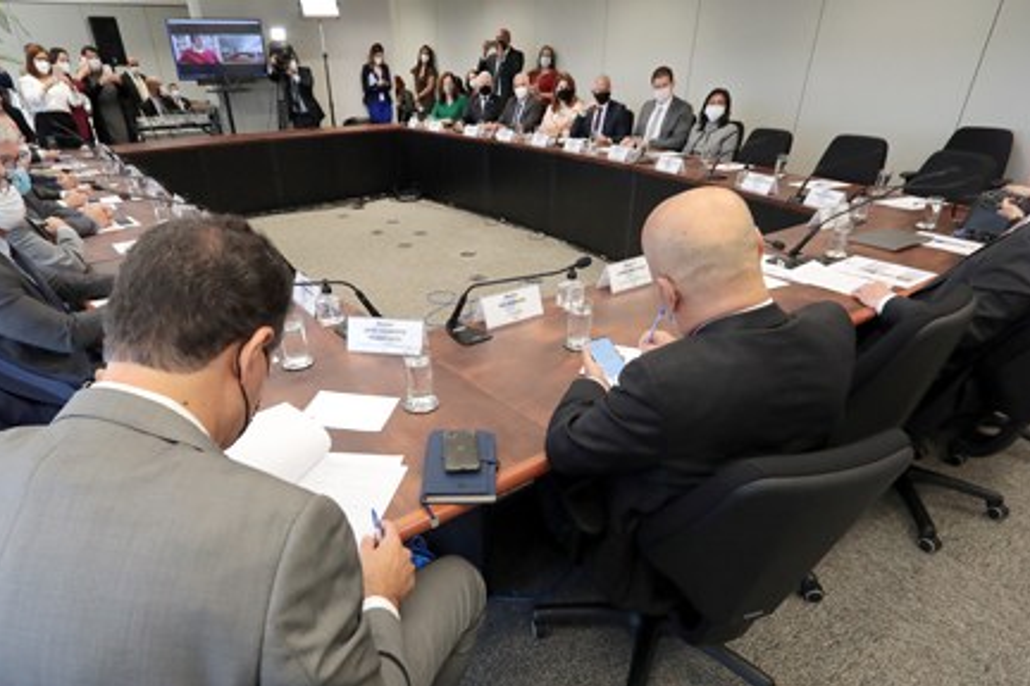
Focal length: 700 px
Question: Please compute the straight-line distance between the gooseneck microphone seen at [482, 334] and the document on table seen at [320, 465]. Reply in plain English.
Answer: That's roughly 0.62 m.

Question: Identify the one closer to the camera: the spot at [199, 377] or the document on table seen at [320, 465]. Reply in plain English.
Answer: I'd say the spot at [199, 377].

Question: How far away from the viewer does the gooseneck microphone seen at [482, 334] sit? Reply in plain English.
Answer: 1.77 m.

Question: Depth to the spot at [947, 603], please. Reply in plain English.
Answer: Close to 1.71 m.

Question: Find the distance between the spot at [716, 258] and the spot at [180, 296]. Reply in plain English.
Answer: About 0.85 m.

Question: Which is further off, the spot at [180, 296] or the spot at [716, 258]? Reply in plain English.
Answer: The spot at [716, 258].

